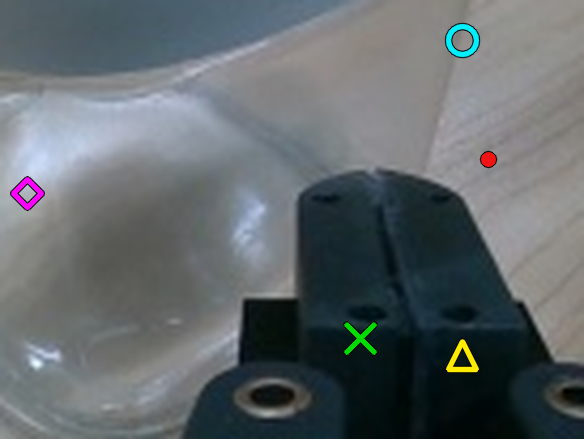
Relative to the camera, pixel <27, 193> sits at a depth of 15.1 cm.
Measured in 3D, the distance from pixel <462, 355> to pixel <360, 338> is 0.9 cm.
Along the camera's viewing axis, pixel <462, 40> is 19.5 cm out.
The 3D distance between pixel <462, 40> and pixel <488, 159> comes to 3.5 cm.
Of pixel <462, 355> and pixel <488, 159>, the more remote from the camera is pixel <488, 159>.
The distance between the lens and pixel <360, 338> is 7.9 cm.
